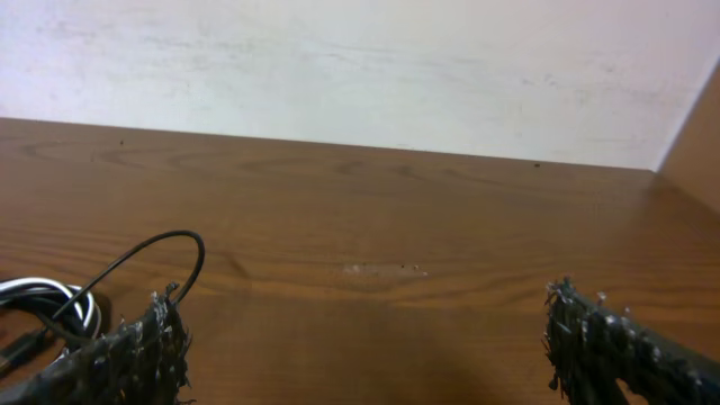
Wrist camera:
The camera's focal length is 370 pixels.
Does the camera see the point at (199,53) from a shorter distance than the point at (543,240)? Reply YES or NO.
NO

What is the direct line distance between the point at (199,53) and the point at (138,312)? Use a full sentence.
A string stretched from the point at (199,53) to the point at (138,312) would measure 400 millimeters.

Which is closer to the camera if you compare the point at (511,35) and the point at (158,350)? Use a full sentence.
Depth-wise, of the point at (511,35) and the point at (158,350), the nearer is the point at (158,350).

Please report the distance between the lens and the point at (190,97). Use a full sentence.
The point at (190,97) appears at a camera distance of 571 millimeters.

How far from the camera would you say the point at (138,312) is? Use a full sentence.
The point at (138,312) has a depth from the camera of 290 millimeters.

